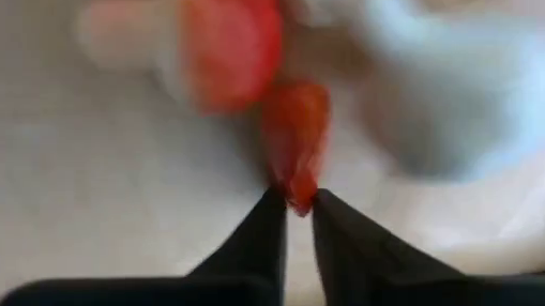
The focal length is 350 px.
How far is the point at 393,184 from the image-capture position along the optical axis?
0.11m

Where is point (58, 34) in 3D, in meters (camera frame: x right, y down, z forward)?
(-0.041, -0.023, 0.064)

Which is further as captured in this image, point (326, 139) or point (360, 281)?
point (326, 139)

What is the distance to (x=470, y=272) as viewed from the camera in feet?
0.54

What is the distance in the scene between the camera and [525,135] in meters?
0.09

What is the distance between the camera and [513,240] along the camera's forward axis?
0.489ft

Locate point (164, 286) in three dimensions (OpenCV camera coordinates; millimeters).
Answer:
(-11, 13, 35)

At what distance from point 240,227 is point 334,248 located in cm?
2.3

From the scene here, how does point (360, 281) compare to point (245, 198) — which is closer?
point (360, 281)

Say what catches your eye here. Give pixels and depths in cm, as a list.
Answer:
- whitish bulb (456, 97): 7.7 cm

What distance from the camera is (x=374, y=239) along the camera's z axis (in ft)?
0.24

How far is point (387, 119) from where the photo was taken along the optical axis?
0.09 meters

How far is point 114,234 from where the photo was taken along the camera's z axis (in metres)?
0.11

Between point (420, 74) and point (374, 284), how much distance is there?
0.04 metres

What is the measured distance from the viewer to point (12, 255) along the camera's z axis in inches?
4.11

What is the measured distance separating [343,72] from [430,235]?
3.47 inches

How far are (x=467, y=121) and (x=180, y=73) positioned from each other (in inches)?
2.57
